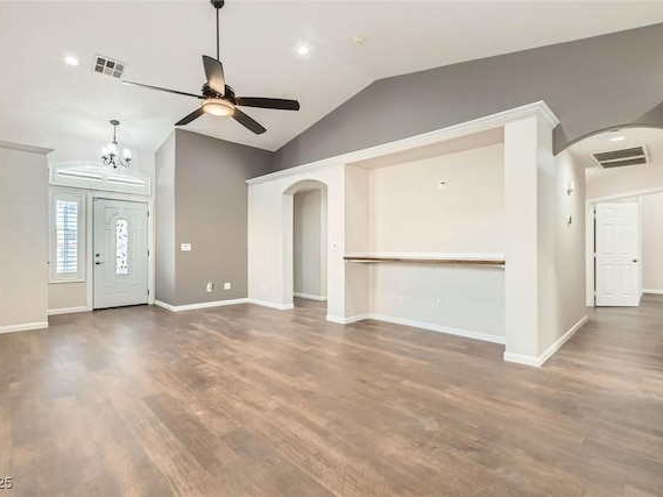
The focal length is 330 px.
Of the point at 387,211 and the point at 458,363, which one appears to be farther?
the point at 387,211

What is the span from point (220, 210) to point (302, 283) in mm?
2704

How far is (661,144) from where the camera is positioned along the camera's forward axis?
15.5ft

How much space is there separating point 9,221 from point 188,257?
2.54 m

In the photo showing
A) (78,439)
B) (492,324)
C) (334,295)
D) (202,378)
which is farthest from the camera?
(334,295)

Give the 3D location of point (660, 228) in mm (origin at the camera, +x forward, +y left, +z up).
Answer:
(8826, -8430, 507)

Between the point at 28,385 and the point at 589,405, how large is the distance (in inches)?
183

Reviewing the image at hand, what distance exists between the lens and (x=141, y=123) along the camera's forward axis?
5668 mm

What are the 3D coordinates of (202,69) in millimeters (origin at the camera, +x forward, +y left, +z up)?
(4370, 1744, 2408)

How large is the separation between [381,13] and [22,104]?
5.21 meters

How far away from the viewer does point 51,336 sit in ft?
14.2

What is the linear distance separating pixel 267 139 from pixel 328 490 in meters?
6.38

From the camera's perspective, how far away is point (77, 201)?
596 centimetres

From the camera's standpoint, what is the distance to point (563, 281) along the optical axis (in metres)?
4.30

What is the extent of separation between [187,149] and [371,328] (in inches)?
185

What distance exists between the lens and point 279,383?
116 inches

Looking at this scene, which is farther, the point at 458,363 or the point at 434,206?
the point at 434,206

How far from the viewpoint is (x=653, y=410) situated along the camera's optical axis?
2.57 metres

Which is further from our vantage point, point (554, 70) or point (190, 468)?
point (554, 70)

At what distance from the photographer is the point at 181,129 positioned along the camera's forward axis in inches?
238

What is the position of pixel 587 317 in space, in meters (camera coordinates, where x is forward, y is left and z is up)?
(5.91, -4.44, -1.20)

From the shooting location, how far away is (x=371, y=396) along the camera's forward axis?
2711mm

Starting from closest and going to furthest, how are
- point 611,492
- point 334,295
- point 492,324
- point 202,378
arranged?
point 611,492 < point 202,378 < point 492,324 < point 334,295
